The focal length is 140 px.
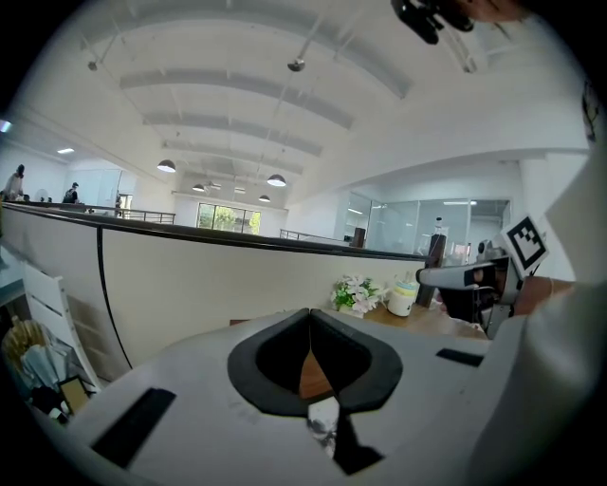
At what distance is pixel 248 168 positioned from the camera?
15.906ft

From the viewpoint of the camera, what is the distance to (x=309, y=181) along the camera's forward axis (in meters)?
4.560

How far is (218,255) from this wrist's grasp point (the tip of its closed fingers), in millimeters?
395

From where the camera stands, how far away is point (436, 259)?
4.170 feet

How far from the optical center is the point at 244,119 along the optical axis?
108.72 inches

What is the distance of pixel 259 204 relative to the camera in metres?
5.540

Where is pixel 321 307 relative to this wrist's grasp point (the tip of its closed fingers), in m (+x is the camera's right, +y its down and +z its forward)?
(0.052, 0.222, 0.452)

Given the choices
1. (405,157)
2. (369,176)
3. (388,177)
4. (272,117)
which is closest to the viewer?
(405,157)

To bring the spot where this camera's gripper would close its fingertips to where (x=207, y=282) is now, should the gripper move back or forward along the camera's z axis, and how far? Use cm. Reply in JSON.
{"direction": "forward", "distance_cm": 27.4}

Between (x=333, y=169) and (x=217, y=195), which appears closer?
(x=333, y=169)

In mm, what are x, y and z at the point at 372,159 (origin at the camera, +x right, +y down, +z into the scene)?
(1242, -1537, 2363)

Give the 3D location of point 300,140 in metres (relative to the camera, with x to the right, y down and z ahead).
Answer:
(-0.184, -2.837, 3.573)

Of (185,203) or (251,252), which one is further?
(185,203)

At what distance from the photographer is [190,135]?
2933 mm

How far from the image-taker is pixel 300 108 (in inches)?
97.12

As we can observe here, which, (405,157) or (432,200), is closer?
(405,157)

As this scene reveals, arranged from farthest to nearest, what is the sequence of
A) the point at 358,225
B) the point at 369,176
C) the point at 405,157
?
the point at 358,225, the point at 369,176, the point at 405,157

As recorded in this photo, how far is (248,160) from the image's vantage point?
426.0 cm

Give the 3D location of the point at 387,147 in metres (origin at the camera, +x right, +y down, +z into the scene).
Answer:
(1.402, -1.623, 2.032)

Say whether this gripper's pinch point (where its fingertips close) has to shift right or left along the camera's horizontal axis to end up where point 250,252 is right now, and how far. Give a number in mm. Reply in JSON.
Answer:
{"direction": "left", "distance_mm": 184}

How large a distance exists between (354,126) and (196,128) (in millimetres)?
4194

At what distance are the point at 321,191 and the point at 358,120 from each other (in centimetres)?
203.7

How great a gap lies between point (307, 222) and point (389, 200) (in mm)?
2671

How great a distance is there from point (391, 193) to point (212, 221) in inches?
235.65

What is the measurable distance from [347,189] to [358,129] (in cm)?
144.4

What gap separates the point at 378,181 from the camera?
275.5 cm

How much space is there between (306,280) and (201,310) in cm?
38.2
